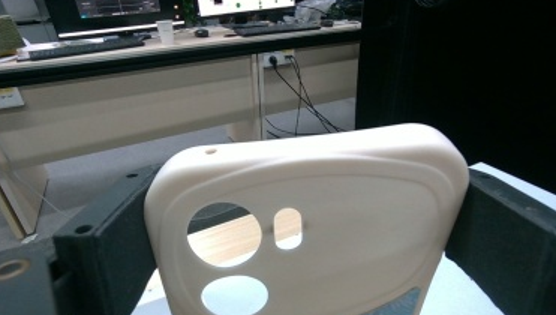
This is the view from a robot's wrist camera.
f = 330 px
the phone case at column 318, row 218 → the surface at column 192, row 20 length	188.5 cm
the surface at column 170, row 281 → the surface at column 324, row 92 length	186.8 cm
the surface at column 218, row 270 → the surface at column 189, row 177 length	2.8 cm
the surface at column 246, row 219 → the surface at column 400, row 26 length	110.8 cm
proximity winner the phone case at column 318, row 218 vs the surface at column 400, row 26	The phone case at column 318, row 218
